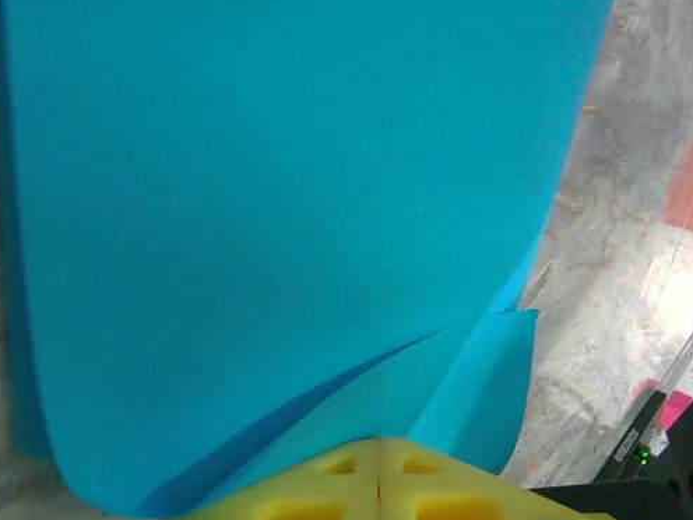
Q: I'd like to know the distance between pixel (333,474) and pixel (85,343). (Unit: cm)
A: 4.4 cm
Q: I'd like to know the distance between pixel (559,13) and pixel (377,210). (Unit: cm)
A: 5.3 cm
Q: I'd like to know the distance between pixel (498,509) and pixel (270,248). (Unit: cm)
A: 4.3 cm
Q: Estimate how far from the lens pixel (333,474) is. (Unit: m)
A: 0.079 m
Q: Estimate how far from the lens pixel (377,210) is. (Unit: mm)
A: 74 mm
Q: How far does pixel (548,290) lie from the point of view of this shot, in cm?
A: 14.2 cm
